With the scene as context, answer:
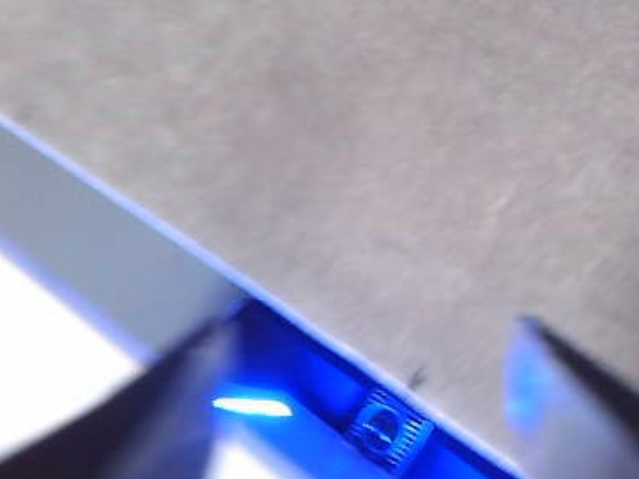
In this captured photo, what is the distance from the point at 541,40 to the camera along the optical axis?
0.279m

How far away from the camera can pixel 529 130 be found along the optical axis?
0.907 ft

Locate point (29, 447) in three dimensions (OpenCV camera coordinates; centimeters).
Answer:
(-2.9, 2.1, 8.3)

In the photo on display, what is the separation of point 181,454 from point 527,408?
5.4cm

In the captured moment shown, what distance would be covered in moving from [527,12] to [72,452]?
24.9 centimetres

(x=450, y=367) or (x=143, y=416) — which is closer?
(x=143, y=416)

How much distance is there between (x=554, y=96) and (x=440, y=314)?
0.091 m

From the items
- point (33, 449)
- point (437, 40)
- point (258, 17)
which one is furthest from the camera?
point (258, 17)

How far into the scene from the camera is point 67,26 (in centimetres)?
36.2

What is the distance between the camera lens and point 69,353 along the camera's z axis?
34.3 cm

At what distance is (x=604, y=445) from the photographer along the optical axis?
0.090 metres

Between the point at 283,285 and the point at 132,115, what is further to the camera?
the point at 132,115

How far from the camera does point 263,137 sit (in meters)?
0.317

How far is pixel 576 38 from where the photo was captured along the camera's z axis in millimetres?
274

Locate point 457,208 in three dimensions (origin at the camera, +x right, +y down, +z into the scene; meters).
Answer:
(0.051, -0.011, 0.283)

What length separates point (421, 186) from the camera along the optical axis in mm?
289

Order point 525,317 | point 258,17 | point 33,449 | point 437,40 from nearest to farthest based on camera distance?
point 33,449
point 525,317
point 437,40
point 258,17

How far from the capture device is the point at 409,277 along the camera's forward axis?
28.7 cm

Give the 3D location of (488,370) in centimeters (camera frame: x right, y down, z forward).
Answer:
(6.0, 4.7, 27.3)

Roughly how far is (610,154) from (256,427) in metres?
0.167

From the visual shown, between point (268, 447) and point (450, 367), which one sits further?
point (268, 447)

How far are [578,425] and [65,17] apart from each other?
330mm
